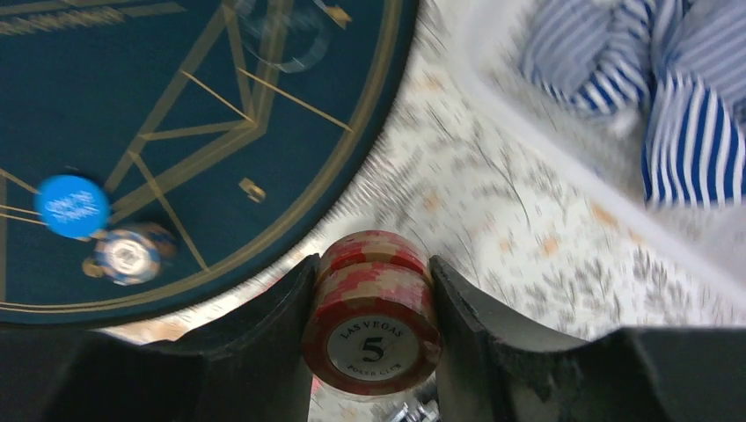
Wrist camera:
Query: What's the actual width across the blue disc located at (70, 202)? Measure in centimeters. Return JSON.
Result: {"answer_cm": 5.4}
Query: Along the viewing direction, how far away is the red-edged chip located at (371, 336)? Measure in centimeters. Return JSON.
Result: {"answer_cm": 10.6}
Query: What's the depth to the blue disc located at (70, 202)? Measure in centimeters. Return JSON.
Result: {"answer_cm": 29.3}
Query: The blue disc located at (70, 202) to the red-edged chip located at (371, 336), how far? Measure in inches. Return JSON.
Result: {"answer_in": 12.0}
